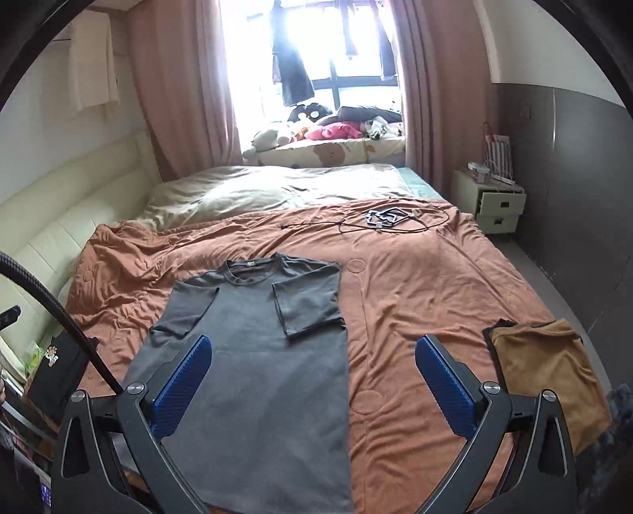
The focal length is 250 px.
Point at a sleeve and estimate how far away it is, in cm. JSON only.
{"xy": [304, 299], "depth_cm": 58.8}
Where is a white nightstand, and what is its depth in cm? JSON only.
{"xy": [497, 204], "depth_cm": 126.1}
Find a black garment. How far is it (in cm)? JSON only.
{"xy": [297, 88], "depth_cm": 162.7}
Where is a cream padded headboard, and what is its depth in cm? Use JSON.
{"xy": [115, 167], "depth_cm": 115.7}
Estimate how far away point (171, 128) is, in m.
1.343
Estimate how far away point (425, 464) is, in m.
0.252
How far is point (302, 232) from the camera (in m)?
0.818
